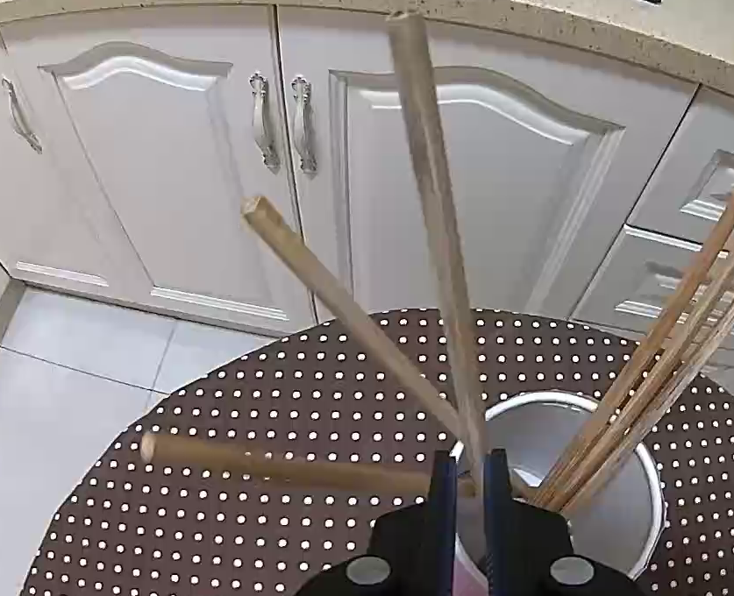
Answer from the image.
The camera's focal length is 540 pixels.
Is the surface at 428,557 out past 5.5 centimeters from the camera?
yes

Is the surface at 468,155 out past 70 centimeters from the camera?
no

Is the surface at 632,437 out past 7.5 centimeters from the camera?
yes

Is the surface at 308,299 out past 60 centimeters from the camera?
yes

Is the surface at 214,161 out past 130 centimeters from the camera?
no

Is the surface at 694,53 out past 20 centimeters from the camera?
yes

